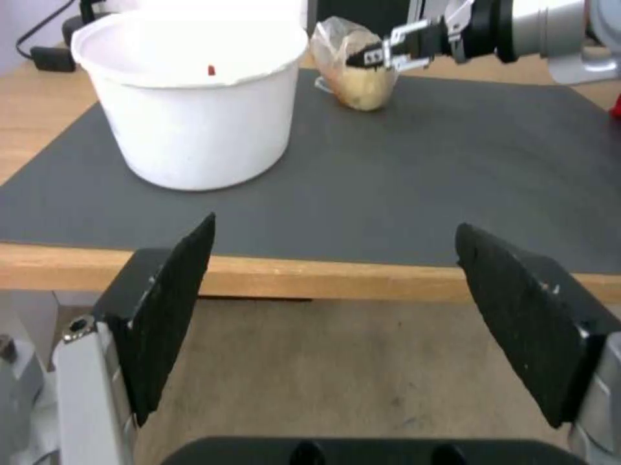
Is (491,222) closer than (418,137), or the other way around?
(491,222)

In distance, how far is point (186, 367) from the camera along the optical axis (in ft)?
3.51

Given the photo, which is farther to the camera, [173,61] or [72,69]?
[72,69]

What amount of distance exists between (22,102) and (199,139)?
344 mm

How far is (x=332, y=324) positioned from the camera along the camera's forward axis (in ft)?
3.92

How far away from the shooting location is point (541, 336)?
85 millimetres

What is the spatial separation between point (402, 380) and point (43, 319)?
121.1 cm

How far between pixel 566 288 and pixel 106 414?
11.2 centimetres

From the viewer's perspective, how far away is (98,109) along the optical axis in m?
0.42

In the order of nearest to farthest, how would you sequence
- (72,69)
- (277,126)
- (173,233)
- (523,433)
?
(173,233)
(277,126)
(72,69)
(523,433)

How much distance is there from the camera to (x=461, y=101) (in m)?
0.51

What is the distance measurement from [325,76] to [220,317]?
3.063 feet

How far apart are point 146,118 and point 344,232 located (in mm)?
186

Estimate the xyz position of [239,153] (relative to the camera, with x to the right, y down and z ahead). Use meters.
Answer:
(-0.067, -0.058, 0.301)

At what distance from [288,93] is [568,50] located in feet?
0.89

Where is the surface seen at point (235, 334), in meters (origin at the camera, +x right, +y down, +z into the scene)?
(-0.273, 0.274, 1.159)

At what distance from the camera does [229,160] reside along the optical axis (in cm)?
30.0

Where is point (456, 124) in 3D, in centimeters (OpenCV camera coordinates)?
(20.8, -11.7, 44.9)

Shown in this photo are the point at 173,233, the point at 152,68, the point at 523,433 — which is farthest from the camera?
the point at 523,433

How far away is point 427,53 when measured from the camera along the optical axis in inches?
14.35

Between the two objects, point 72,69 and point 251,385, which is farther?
point 251,385

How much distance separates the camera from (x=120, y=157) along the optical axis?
34.7 cm

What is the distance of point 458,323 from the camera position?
122.3 cm
